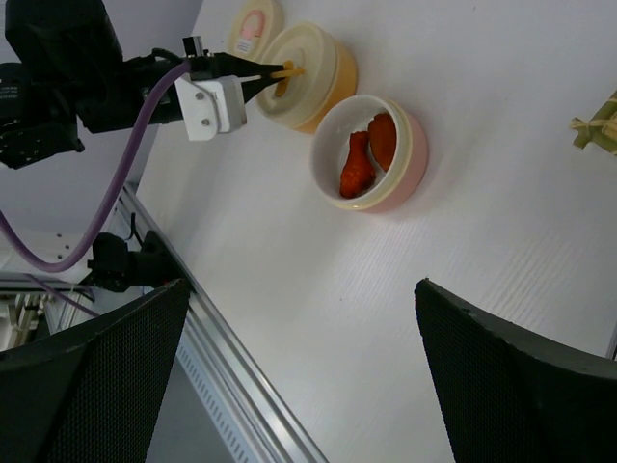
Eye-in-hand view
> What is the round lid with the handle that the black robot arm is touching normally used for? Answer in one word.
Covering
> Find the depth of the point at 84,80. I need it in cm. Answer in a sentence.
That's 31.0 cm.
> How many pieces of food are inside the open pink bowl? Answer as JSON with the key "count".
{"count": 2}
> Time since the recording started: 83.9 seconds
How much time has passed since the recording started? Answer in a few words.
83.9 seconds
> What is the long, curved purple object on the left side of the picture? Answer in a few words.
A purple cable
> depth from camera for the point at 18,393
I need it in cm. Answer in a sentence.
The depth is 6.2 cm.
